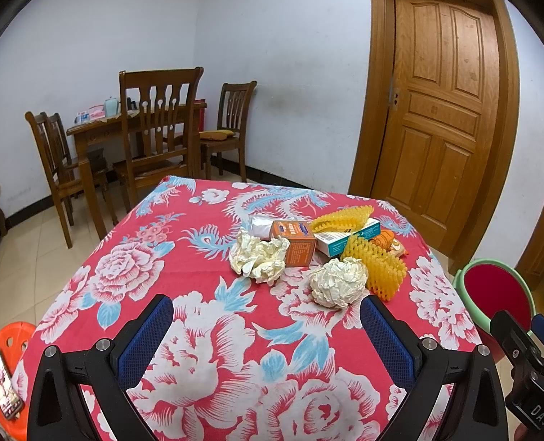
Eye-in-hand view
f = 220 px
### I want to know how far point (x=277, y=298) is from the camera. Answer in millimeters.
235 millimeters

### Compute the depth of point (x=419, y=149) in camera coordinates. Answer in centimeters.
123.2 centimeters

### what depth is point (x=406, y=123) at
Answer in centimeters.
123.6 centimeters

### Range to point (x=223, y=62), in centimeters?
177.6 centimeters

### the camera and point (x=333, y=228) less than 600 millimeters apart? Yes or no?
yes

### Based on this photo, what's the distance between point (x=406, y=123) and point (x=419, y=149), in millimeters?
198 millimeters

